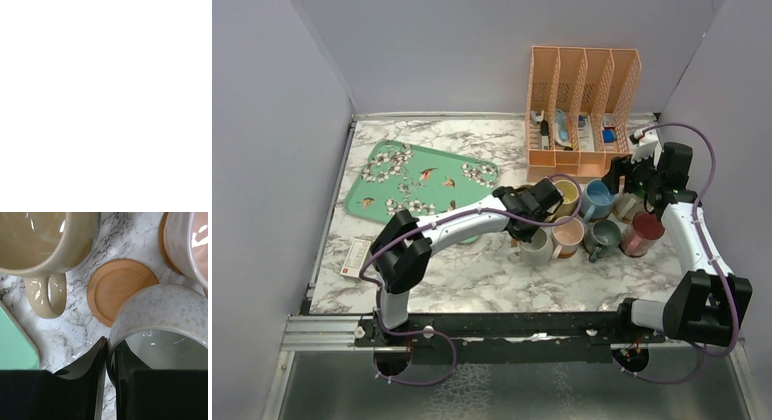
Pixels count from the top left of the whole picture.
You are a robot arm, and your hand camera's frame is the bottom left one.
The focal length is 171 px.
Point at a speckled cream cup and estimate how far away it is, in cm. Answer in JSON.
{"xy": [170, 321], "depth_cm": 10.5}
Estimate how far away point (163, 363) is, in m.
0.17
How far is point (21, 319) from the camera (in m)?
0.23
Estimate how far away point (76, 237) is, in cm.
10.7
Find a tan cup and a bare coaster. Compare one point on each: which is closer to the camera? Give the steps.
Tan cup: at (28, 242), depth ≈ 16.6 cm
Bare coaster: at (118, 288), depth ≈ 20.3 cm
Depths: 16.6 < 20.3
Answer: tan cup
